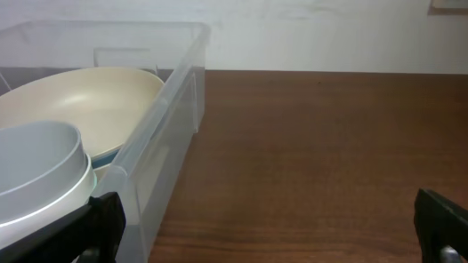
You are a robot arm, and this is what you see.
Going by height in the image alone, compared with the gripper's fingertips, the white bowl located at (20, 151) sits higher.
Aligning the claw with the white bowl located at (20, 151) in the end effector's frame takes 17.5 cm to the left and 4.7 cm down.
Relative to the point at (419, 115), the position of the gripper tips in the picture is lower.
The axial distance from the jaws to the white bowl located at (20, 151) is 10.0 cm.
